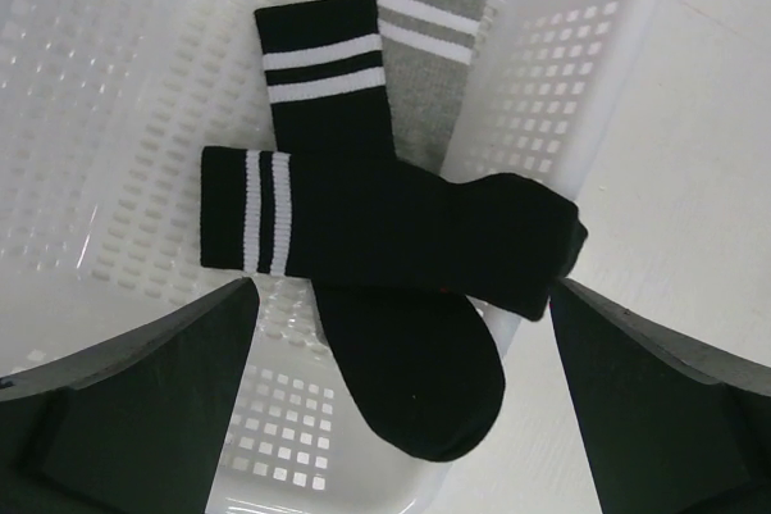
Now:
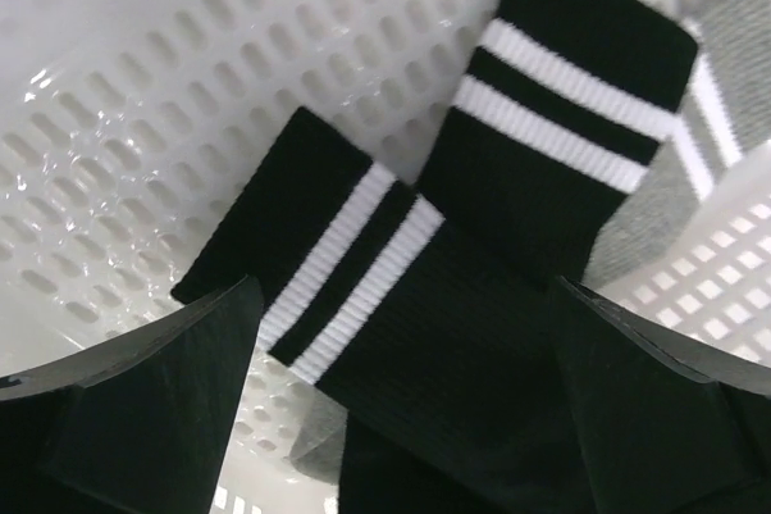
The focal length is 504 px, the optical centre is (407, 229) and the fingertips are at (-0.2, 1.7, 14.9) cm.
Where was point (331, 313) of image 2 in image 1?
[272, 233]
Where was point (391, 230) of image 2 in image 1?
[270, 174]
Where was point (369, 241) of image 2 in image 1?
[266, 186]
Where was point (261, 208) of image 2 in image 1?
[214, 201]
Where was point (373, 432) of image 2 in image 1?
[331, 287]
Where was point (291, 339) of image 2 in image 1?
[262, 257]
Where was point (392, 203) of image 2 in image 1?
[263, 162]
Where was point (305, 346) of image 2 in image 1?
[271, 258]
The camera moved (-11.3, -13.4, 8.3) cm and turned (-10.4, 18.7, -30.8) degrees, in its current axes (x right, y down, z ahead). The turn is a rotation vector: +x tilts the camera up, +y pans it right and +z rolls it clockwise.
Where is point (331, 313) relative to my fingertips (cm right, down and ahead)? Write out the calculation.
Match in image 1: (272, 233)
Lens distortion: small
Corrected for the turn = (272, 233) rotated by (10.4, -18.7, 30.8) degrees = (120, 5)
Disparity in y = 5 - 313 = -308 px
Pixels from centre = 5 - 229 = -224 px
Depth = (focal length * move down - pixels from centre * move ahead) / disparity = (504 * (-13.4) - (-224) * 8.3) / (-308) = (-6753.6 - (-1859.2)) / (-308) = -4894.4 / (-308) = 15.9 cm
Right of the camera = (x - centre x) * depth / focal length = (331 - 407) * 15.9 / 504 = -2.4 cm
Down from the camera = (y - centre y) * depth / focal length = (313 - 229) * 15.9 / 504 = 2.7 cm
Offset = (right, down, depth) - fingertips = (-2.4, 2.7, 15.9) - (-0.2, 1.7, 14.9) = (-2.2, 1.0, 1.0) cm
Would closing now pinch that exact spot? maybe
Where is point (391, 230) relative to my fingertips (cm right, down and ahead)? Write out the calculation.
Match in image 1: (270, 174)
Lens distortion: small
Corrected for the turn = (270, 174) rotated by (10.4, -18.7, 30.8) degrees = (152, -59)
Disparity in y = -59 - 230 = -289 px
Pixels from centre = -59 - 229 = -288 px
Depth = (focal length * move down - pixels from centre * move ahead) / disparity = (504 * (-13.4) - (-288) * 8.3) / (-289) = (-6753.6 - (-2390.4)) / (-289) = -4363.2 / (-289) = 15.1 cm
Right of the camera = (x - centre x) * depth / focal length = (391 - 407) * 15.1 / 504 = -0.5 cm
Down from the camera = (y - centre y) * depth / focal length = (230 - 229) * 15.1 / 504 = 0.0 cm
Offset = (right, down, depth) - fingertips = (-0.5, 0.0, 15.1) - (-0.2, 1.7, 14.9) = (-0.3, -1.7, 0.2) cm
Would closing now pinch that exact spot? maybe
